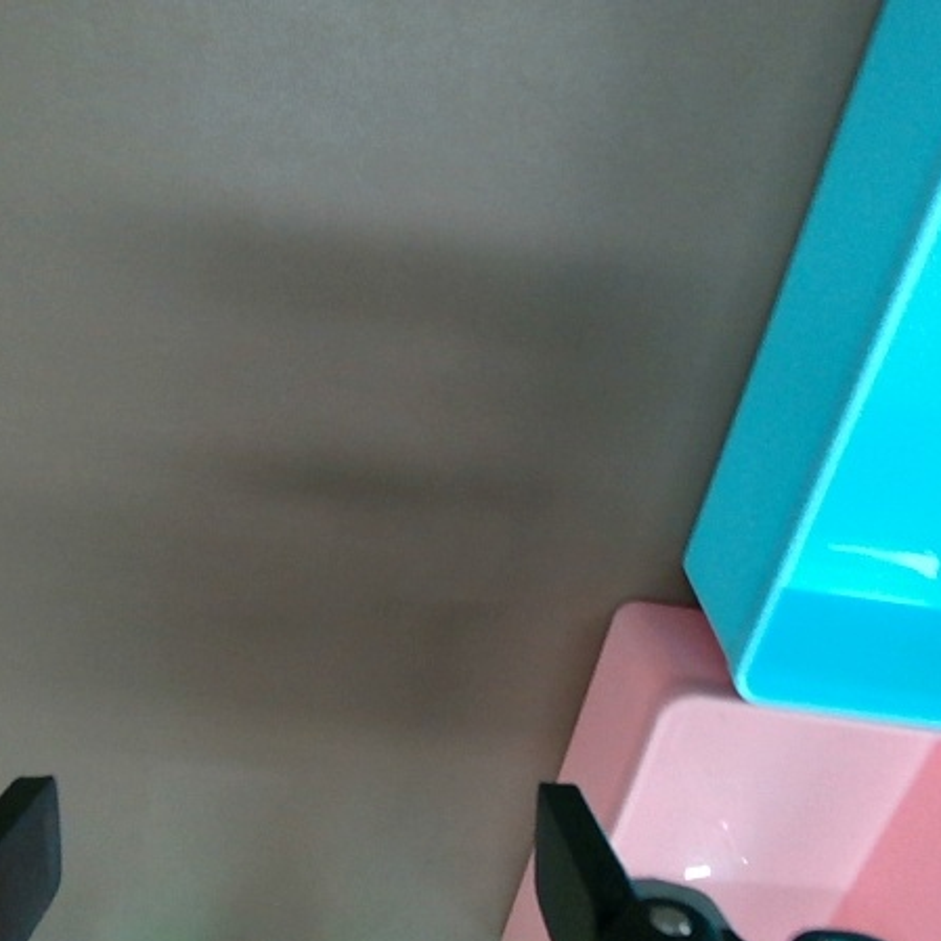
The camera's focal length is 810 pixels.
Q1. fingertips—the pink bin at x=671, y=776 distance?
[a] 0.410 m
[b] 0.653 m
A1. a

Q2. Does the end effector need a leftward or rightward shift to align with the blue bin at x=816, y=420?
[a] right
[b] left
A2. a

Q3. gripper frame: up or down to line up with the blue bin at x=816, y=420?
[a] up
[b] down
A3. a

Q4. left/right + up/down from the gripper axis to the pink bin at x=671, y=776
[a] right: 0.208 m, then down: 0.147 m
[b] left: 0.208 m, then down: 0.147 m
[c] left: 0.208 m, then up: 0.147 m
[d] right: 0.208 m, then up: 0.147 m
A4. a

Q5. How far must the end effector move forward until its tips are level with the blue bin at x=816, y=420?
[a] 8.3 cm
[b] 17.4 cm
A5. b

